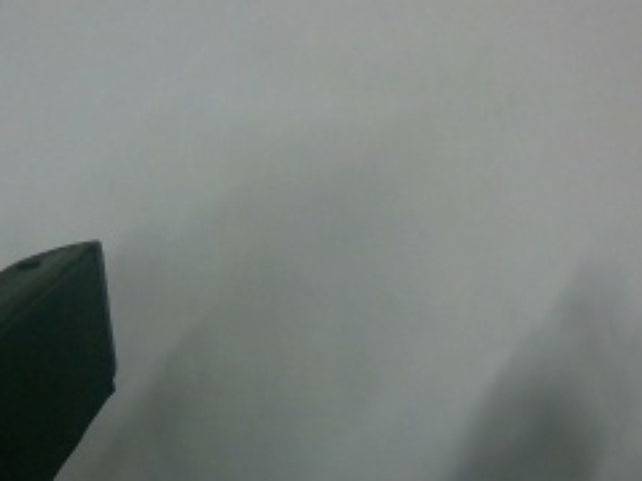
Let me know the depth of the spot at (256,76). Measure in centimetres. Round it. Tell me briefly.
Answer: The range from the camera to the spot at (256,76) is 14 centimetres.
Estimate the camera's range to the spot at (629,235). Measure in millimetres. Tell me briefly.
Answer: Looking through the camera, the spot at (629,235) is about 125 millimetres away.
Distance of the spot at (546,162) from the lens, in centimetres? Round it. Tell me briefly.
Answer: Measured from the camera, the spot at (546,162) is 13 centimetres away.
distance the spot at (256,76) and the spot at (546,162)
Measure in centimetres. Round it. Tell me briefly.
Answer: The estimated distance from the spot at (546,162) to the spot at (256,76) is 7 centimetres.
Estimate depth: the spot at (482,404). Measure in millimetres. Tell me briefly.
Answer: The camera sees the spot at (482,404) at a depth of 108 millimetres.
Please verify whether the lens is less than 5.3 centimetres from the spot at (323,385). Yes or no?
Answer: no
